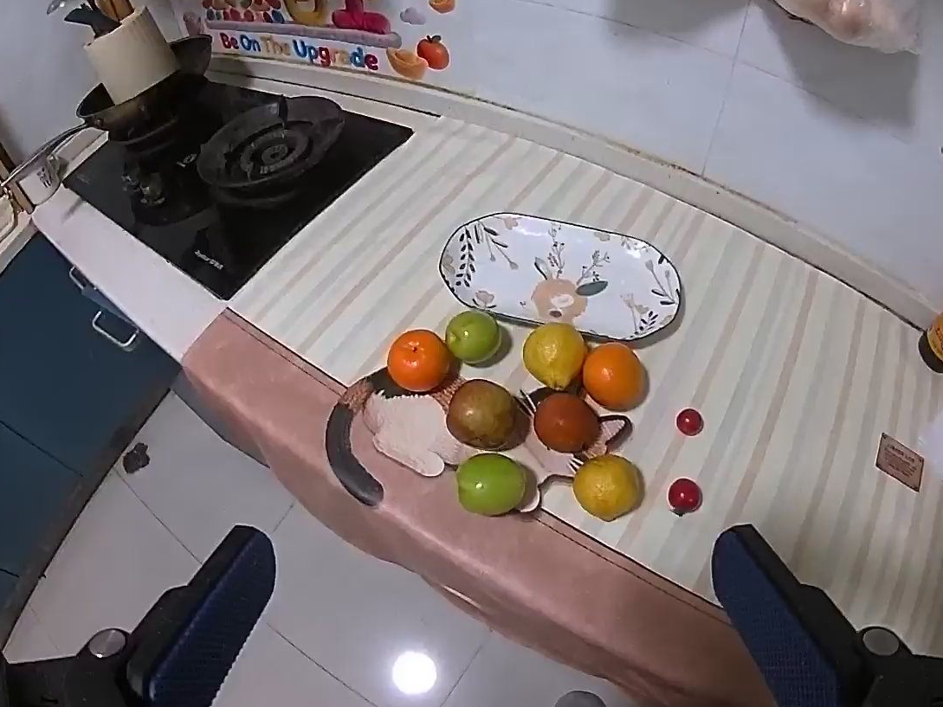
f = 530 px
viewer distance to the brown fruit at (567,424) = 18.6 inches
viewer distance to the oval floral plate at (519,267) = 24.3 inches
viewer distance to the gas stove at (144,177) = 28.0 inches
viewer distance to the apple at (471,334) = 20.8 inches
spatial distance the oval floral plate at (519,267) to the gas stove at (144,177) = 25.9 inches
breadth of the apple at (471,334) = 2.1 inches
